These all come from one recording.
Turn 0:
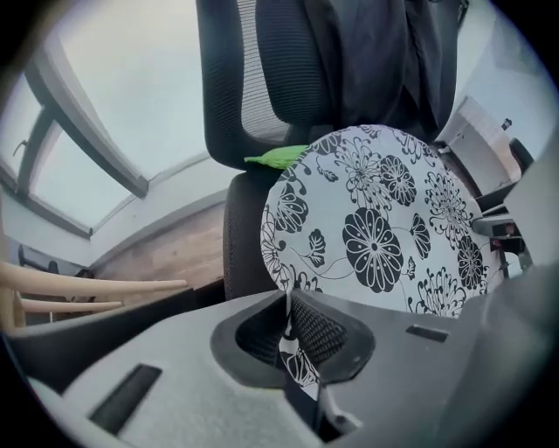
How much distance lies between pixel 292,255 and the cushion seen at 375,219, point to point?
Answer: Close to 0.115 m.
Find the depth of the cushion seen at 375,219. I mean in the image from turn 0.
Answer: 0.148 m from the camera.
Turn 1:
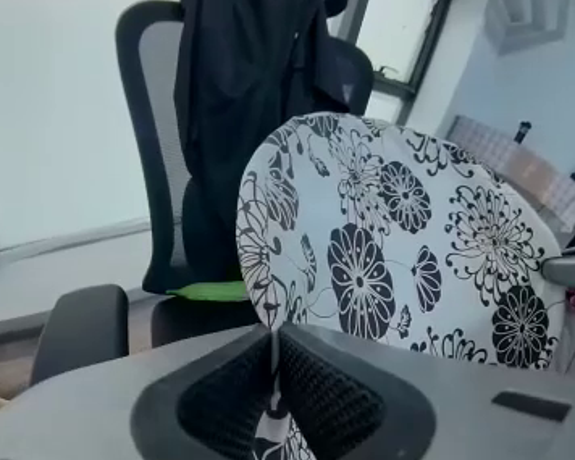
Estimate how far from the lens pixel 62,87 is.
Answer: Pixel 62,87 sits about 0.453 m away.
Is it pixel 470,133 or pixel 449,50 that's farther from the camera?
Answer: That would be pixel 470,133.
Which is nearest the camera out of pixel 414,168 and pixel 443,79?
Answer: pixel 414,168
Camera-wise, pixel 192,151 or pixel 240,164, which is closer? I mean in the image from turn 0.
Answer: Pixel 240,164, by the look of it.
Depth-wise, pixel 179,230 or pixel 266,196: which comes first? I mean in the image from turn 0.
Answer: Closer: pixel 266,196
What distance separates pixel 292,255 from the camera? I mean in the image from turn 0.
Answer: Depth: 0.133 m.
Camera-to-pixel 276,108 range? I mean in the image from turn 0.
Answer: Estimated at 0.131 m.
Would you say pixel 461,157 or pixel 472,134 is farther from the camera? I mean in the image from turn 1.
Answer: I think pixel 472,134.
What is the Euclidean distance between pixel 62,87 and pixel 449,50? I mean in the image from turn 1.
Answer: Approximately 2.125 m.
